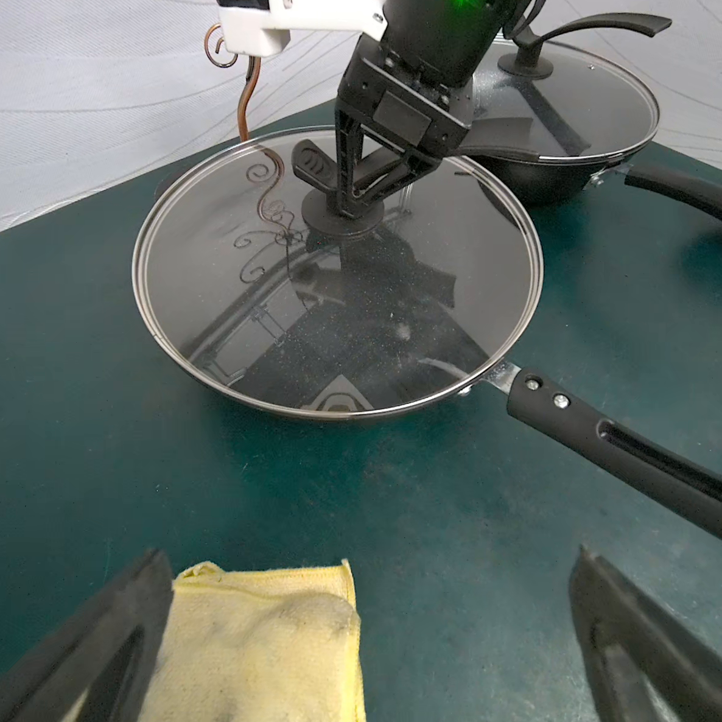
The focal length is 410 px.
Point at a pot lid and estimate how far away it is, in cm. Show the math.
Location: (361, 317)
Edge pixels: (140, 233), (528, 320)
Apparent size = sqrt((528 - 140)**2 + (320 - 233)**2) = 398 px
True size ~ 27.6 cm
Distance = focal length * true size / apparent size = 410 * 27.6 / 398 = 28.4 cm
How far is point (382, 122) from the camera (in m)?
0.20
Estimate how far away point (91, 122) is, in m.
0.46
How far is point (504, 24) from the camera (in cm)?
18.0
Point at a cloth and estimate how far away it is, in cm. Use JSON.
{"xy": [260, 644], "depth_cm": 21.3}
